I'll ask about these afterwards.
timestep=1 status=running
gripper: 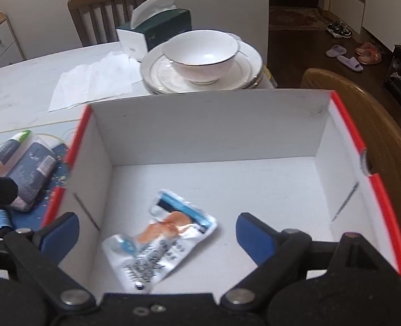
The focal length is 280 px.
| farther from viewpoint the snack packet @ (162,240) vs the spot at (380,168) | The spot at (380,168). |
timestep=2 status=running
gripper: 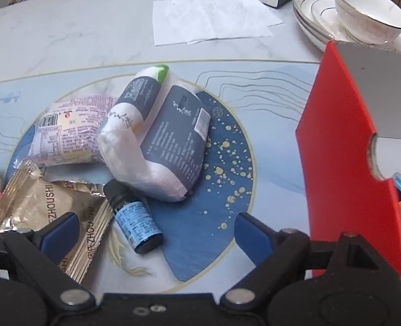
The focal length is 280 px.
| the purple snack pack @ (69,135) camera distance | 8 inches. |
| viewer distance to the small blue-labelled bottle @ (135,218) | 8 inches. |
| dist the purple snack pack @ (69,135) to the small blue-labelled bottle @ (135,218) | 4 inches. |
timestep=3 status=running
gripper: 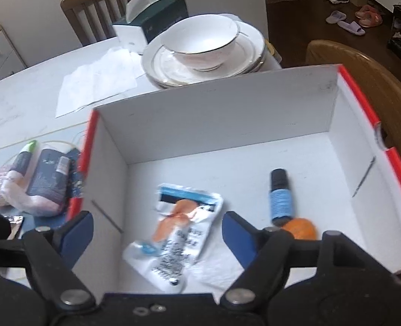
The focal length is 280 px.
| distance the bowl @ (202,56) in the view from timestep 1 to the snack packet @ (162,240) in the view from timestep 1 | 12 inches. |
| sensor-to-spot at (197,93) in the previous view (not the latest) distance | 12 inches. |
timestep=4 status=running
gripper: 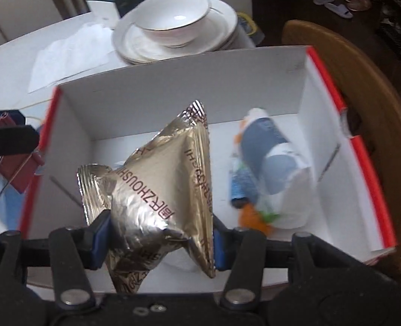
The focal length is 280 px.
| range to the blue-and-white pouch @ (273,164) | 8 inches. |
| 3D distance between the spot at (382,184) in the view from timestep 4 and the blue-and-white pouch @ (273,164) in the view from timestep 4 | 10 inches. |
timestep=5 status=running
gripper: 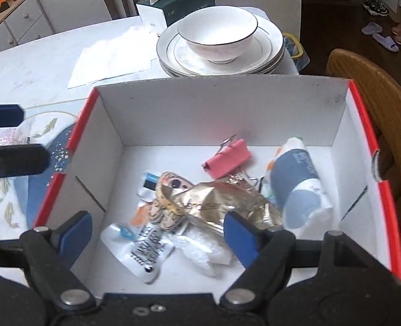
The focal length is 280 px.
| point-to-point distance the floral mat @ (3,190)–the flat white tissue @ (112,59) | 13 inches. |
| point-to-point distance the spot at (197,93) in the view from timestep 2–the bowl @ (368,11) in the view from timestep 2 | 11 inches. |
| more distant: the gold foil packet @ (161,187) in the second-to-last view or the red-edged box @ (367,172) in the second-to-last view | The red-edged box. |
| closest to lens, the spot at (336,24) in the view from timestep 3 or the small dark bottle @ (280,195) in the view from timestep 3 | The small dark bottle @ (280,195) in the view from timestep 3. |
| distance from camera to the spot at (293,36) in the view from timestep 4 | 18 inches. |
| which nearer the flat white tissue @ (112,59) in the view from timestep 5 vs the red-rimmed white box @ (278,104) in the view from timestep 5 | The red-rimmed white box. |
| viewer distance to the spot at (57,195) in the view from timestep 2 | 8 inches. |
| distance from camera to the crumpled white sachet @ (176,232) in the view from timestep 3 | 11 inches. |
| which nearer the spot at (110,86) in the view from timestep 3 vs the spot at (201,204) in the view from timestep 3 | The spot at (201,204) in the view from timestep 3. |
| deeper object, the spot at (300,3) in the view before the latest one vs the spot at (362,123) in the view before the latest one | The spot at (300,3) in the view before the latest one. |
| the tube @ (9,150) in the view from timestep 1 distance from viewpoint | 13 inches. |
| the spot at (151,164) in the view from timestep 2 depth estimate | 8 inches. |
